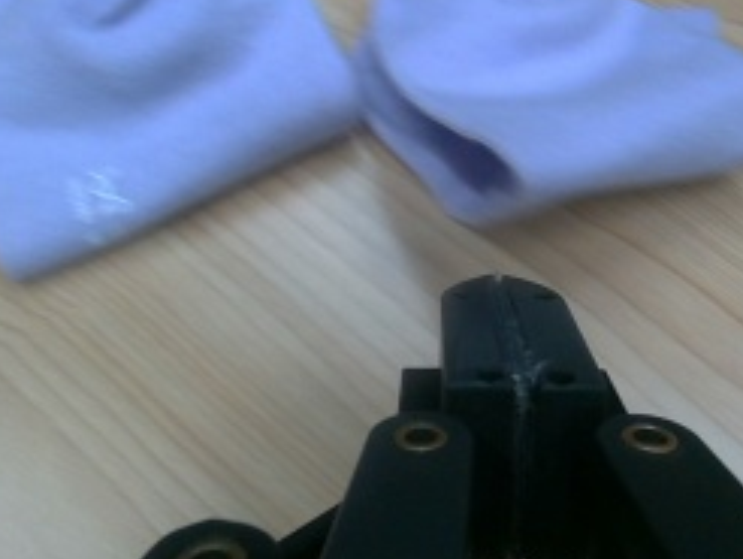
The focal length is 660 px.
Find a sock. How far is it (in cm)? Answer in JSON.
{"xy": [551, 92], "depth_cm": 14.4}
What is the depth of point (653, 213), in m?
0.166
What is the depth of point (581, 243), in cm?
16.0
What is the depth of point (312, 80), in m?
0.149
